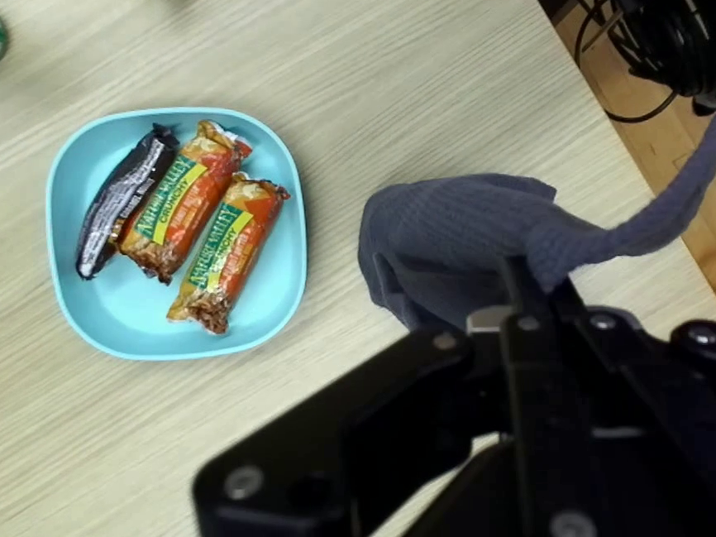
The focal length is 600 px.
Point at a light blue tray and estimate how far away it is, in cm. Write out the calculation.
Position in the image: (113, 306)
Opposite edges: (47, 241), (304, 225)
Apparent size = sqrt((304 - 47)**2 + (241 - 225)**2) = 257 px
Actual size ~ 18.6 cm
Distance from the camera = focal length * actual size / apparent size = 600 * 18.6 / 257 = 43.4 cm
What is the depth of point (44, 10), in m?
0.465
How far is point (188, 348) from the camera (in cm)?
46.2
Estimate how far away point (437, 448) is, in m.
0.119
